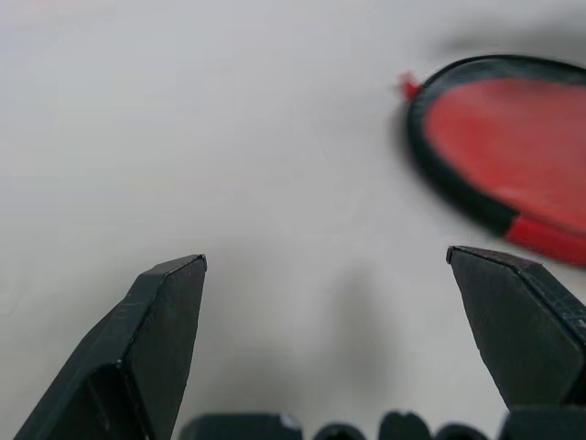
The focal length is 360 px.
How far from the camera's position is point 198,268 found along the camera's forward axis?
0.099m

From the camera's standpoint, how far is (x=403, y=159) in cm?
22.7

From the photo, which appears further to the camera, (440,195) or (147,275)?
(440,195)

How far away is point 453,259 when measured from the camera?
0.103m

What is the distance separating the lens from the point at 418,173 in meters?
0.218

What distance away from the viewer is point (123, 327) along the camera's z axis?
0.063m

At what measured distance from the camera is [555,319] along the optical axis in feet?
0.204

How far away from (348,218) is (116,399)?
5.82 inches

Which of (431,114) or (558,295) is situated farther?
(431,114)

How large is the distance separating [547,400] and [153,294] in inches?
2.97

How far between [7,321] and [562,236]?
25.4 centimetres

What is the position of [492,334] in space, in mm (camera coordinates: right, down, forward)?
(45, 26, 81)

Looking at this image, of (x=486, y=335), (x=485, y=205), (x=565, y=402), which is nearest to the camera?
(x=565, y=402)

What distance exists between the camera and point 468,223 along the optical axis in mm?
189

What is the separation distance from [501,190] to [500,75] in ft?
0.430

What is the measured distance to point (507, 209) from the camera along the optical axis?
0.175 m

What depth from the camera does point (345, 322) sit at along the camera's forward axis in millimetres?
146

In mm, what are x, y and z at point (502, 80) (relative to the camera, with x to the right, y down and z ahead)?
(156, -106, 264)

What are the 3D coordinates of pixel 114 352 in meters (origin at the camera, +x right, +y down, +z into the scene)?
(-0.029, 0.022, 0.059)

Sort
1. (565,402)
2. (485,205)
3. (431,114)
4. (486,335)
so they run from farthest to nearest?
(431,114), (485,205), (486,335), (565,402)

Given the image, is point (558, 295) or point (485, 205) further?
point (485, 205)

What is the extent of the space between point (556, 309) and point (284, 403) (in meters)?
0.085
